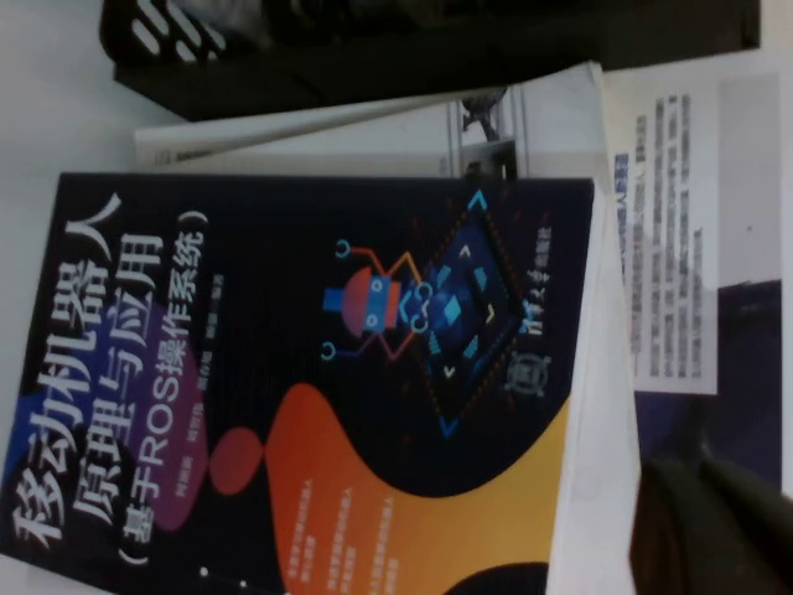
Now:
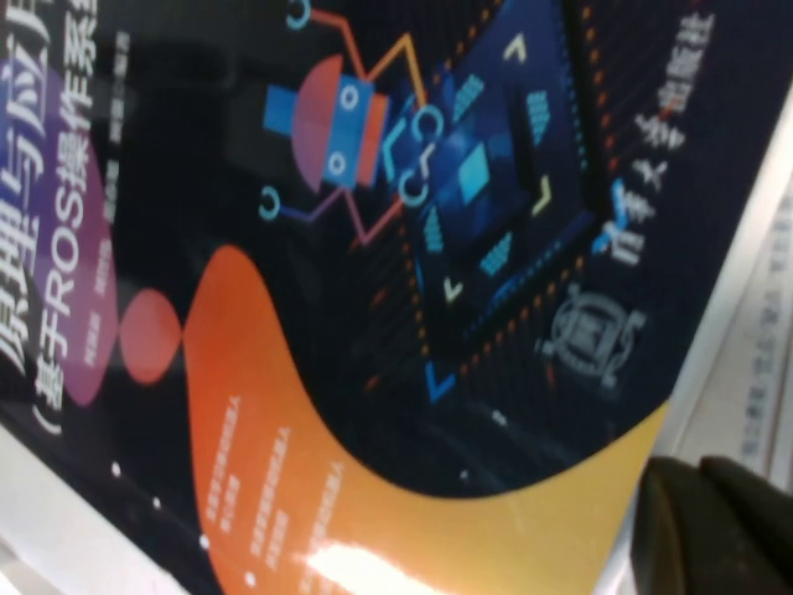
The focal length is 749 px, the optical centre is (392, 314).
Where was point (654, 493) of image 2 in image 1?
on the gripper
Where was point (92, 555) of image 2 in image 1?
out of view
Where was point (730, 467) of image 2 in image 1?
on the gripper
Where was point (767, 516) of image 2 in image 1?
on the gripper
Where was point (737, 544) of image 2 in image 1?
on the gripper
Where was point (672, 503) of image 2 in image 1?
on the gripper
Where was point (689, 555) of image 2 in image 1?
on the gripper
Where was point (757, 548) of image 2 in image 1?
on the gripper
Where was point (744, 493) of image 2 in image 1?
on the gripper
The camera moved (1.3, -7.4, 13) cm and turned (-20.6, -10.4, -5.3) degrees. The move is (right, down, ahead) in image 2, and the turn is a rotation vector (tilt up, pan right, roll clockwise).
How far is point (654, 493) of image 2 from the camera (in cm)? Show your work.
Match in image 1: it moves with the camera, so can't triangulate
Depth ≈ 10.8 cm
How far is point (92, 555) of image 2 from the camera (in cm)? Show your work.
Match in image 1: out of view, so can't triangulate
Depth ≈ 35.0 cm
